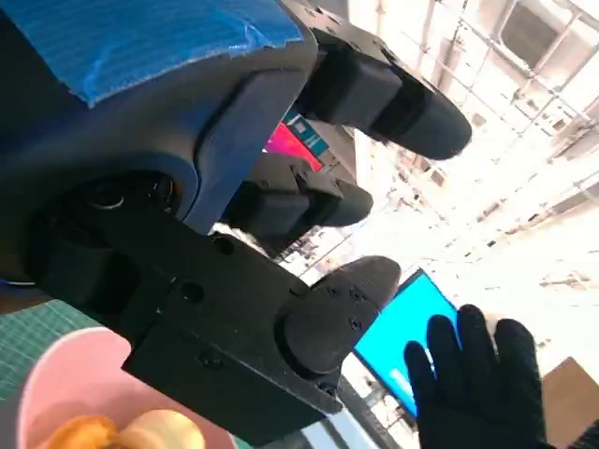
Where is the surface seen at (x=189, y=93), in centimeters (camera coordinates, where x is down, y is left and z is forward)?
(-2.1, 1.7, 5.8)

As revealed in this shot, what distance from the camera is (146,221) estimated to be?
2.56 inches

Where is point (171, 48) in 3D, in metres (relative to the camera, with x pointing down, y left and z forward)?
(-0.026, 0.018, 0.053)

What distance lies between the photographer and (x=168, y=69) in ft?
0.172

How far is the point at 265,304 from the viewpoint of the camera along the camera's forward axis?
0.242 feet

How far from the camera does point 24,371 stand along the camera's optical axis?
30.4 cm

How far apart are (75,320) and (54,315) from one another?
0.026 metres

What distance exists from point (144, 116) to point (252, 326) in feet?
0.136

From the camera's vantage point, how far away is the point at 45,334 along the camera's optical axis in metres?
0.352

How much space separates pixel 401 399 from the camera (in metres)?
1.074

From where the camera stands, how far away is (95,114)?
0.165 ft

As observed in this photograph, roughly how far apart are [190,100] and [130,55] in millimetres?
11

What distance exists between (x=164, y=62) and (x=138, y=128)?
0.036 feet

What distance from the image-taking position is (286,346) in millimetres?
74

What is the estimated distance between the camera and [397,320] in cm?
109.2

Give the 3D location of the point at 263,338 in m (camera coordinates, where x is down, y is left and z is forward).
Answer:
(0.022, 0.007, 0.072)
